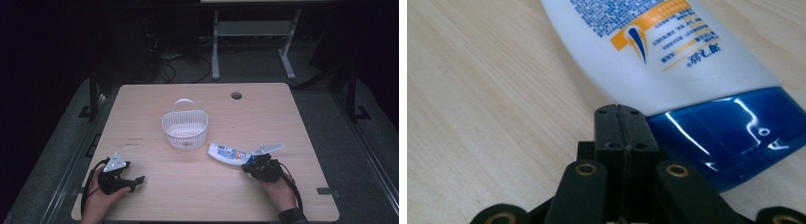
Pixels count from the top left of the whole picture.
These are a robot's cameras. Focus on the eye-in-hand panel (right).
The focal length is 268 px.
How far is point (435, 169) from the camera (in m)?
0.13
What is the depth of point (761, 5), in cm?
14.4
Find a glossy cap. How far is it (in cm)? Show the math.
Position in the image: (732, 134)
Opposite edges: (727, 97), (748, 177)
Apparent span = √((748 - 727)² + (177 - 97)²) = 83 px
Physical span ≈ 3.1 cm
Depth = focal length × physical span / apparent span = 268 × 3.1 / 83 = 10.0 cm
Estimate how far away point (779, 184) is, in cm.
10.8
